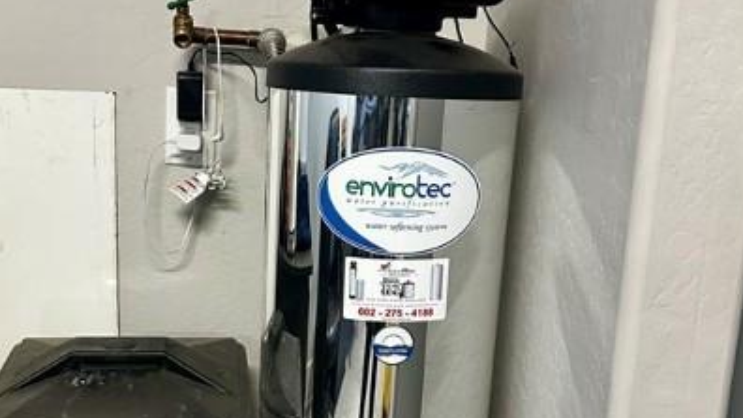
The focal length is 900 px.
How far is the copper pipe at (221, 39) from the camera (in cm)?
132.4
